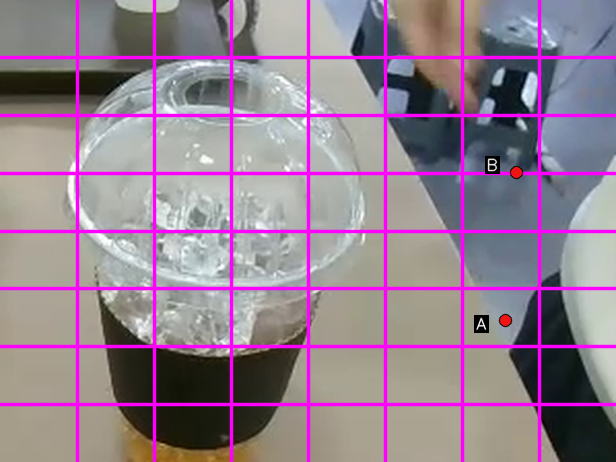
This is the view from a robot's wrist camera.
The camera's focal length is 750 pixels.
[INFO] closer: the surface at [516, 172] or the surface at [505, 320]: The surface at [505, 320]
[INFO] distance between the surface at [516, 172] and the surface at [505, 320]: 72.0 centimetres
